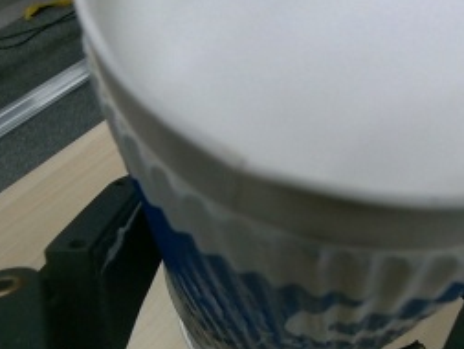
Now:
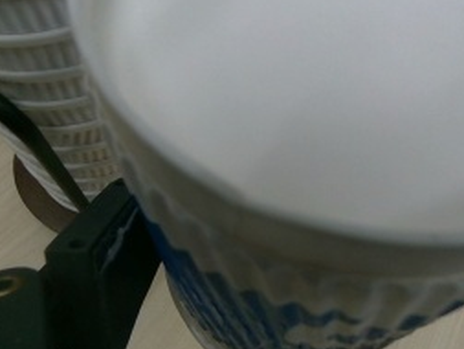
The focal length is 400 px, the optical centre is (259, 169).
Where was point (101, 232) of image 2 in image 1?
on the gripper
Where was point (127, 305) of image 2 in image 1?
on the gripper
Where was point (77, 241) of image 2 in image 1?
on the gripper
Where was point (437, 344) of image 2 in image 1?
out of view
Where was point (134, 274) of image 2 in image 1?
on the gripper
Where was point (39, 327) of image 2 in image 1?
on the gripper
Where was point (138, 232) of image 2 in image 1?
on the gripper
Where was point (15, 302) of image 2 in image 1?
on the gripper
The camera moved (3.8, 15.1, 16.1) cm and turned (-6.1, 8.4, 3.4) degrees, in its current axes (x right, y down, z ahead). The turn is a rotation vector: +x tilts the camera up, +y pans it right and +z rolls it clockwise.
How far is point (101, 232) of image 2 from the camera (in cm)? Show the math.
Match in image 1: it moves with the camera, so can't triangulate
Estimated depth: about 7.2 cm
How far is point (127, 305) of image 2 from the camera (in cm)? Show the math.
Match in image 1: it moves with the camera, so can't triangulate
Estimated depth: about 7.8 cm
